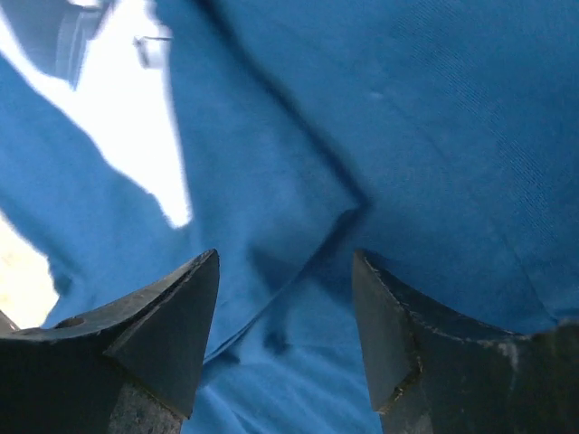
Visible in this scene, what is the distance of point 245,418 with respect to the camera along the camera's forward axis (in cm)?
23.6

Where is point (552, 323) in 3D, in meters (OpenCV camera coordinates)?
(0.087, 0.037, 0.119)

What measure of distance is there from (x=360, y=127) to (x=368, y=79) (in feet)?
0.05

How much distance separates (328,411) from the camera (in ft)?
0.63

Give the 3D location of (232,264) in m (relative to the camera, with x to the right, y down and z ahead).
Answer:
(-0.032, 0.024, 0.176)

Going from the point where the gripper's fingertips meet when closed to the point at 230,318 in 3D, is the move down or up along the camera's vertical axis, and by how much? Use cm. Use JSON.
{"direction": "down", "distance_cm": 3.7}

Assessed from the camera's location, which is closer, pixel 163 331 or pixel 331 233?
pixel 163 331

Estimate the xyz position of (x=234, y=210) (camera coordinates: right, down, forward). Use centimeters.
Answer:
(-2.9, -0.2, 16.4)

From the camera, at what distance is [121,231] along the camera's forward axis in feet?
0.70

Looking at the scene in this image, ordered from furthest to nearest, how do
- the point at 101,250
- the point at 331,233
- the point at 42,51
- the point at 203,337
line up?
the point at 101,250 > the point at 42,51 > the point at 331,233 > the point at 203,337

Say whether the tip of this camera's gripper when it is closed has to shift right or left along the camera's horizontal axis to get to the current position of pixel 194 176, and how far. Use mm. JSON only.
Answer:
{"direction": "left", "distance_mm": 42}

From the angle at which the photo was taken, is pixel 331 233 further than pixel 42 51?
No

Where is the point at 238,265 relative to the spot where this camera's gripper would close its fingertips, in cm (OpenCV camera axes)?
(-2.3, 0.6, 2.5)

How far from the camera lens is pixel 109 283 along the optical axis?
242 mm

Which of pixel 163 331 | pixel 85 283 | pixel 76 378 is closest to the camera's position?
pixel 76 378

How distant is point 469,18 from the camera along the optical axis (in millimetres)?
96

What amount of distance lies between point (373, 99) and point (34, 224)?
257 millimetres

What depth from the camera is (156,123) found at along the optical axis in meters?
0.17

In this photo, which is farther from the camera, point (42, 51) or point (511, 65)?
point (42, 51)

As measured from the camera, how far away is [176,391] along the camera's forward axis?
0.10 metres

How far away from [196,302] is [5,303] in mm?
357

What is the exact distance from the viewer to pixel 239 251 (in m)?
0.17

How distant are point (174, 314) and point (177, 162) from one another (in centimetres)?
9.5

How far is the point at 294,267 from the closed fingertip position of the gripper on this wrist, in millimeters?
14

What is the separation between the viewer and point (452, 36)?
0.327 ft

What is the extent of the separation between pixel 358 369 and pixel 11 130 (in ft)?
0.82

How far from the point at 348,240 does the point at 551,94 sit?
8.1 centimetres
